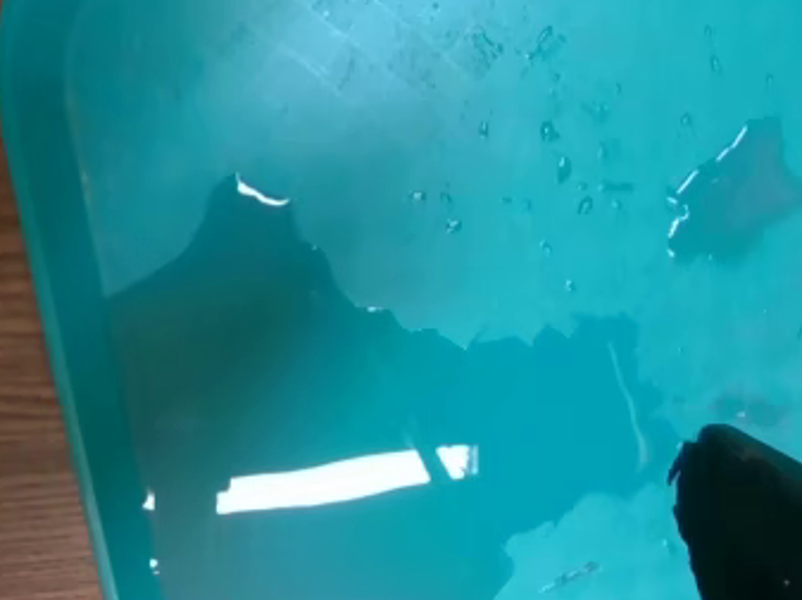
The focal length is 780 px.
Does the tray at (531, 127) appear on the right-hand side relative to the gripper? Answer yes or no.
Yes
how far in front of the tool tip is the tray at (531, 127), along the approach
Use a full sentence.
The tray at (531, 127) lies ahead of the gripper tips, along the gripper axis, by 136 millimeters.
